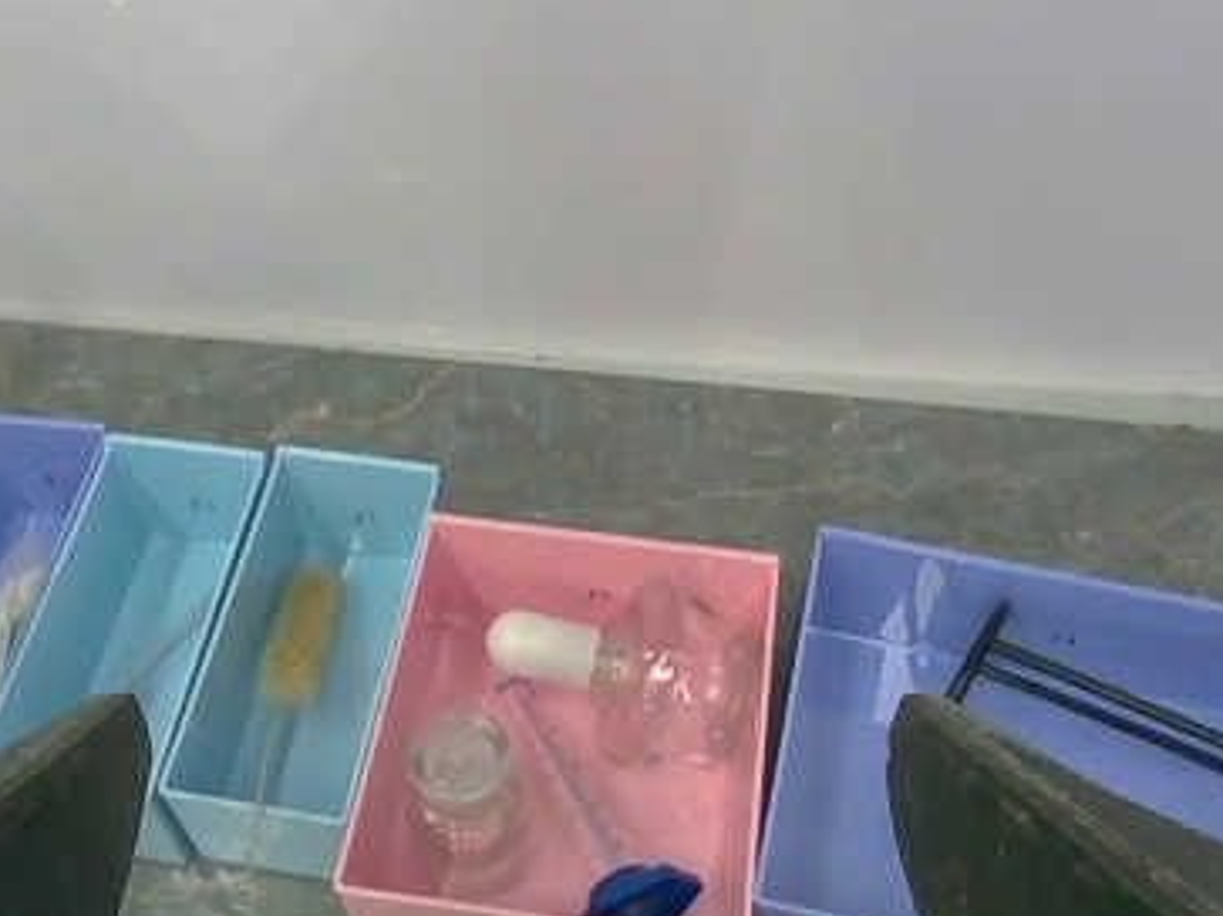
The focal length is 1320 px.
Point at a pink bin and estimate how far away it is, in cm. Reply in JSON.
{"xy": [688, 816], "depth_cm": 55.5}
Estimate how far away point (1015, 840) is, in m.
0.109
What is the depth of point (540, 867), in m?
0.546
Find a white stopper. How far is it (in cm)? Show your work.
Pixel: (540, 648)
Endpoints: (489, 635), (594, 660)
Size in pixels = sqrt((594 - 489)^2 + (660 - 635)^2) = 108 px
Actual size ≈ 4.4 cm
Distance from the camera = focal length * actual size / size in pixels = 1320 * 4.4 / 108 = 53.8 cm
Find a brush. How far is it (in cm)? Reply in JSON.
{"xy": [291, 665], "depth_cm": 55.2}
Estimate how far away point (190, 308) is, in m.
0.733
